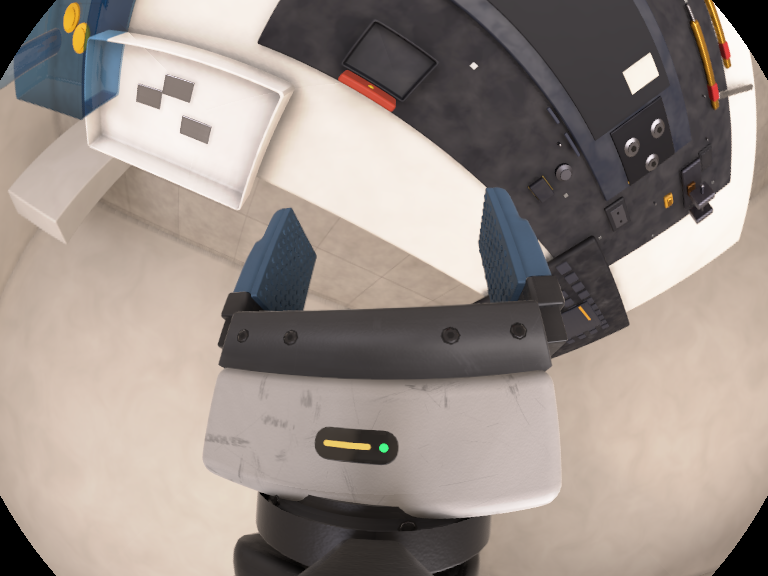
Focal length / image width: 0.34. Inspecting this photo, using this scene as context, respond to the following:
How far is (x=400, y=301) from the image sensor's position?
2.121 meters

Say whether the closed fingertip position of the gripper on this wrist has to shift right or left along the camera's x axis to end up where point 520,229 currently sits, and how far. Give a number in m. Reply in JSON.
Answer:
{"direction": "right", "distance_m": 0.048}

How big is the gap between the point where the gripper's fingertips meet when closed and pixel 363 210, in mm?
336

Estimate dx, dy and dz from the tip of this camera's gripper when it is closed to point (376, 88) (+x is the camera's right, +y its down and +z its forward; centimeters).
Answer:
(-1.1, -18.3, 10.0)

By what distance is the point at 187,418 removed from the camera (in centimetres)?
113.3

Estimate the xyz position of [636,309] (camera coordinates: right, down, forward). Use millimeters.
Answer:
(2288, 195, 1596)

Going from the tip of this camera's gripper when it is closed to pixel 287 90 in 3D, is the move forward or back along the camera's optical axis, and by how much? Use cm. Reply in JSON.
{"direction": "forward", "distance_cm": 10.9}

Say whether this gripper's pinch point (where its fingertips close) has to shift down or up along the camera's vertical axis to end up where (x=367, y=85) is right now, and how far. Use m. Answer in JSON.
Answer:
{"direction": "up", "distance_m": 0.178}

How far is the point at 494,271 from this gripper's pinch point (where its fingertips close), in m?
0.056

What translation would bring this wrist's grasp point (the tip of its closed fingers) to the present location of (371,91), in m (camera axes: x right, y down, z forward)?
(-0.016, -0.167, 0.088)

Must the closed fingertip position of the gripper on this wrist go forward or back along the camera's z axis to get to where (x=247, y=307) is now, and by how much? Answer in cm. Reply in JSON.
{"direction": "back", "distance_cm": 3.9}

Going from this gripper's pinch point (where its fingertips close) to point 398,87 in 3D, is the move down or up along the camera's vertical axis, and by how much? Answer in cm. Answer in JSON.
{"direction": "up", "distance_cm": 20.8}

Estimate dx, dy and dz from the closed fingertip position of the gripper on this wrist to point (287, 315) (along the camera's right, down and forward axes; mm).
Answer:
(-31, 40, -53)

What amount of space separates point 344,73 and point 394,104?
6.3 centimetres

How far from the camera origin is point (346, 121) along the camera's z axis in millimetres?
308

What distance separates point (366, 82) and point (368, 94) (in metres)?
0.023

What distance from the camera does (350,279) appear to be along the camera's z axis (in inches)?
74.75

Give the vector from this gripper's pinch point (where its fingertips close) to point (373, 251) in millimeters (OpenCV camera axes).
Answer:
(-69, -197, 1508)

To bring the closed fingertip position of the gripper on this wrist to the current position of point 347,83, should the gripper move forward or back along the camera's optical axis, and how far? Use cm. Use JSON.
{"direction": "forward", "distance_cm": 7.9}

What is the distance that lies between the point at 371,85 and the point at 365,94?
0.071 feet
